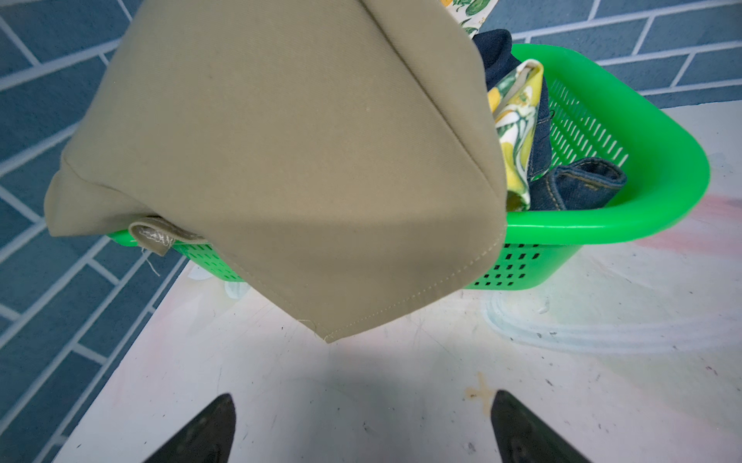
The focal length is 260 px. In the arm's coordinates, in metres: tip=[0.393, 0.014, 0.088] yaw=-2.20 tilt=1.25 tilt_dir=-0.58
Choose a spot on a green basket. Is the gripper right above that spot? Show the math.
Green basket: at (662, 192)
Where the gripper would land: (384, 437)
Error right in the image ≈ 0.139 m
Error up in the image ≈ 0.066 m
Image right, in the arm's axes = (cos(yaw), sin(yaw)) = (cos(-2.20), sin(-2.20)) = (-0.589, -0.808)
Image up, in the arm's axes = (-sin(yaw), cos(yaw)) = (0.808, -0.589)
Move = error right * image right + error up * image up = 0.139 * (-0.589, -0.808) + 0.066 * (0.808, -0.589) = (-0.029, -0.151) m
Target = tip + move = (0.393, 0.014) + (-0.029, -0.151) = (0.364, -0.137) m
Distance to move = sqrt((-0.029)^2 + (-0.151)^2) = 0.154 m
Lined up (within 0.02 m)? 0.154 >= 0.02, so no
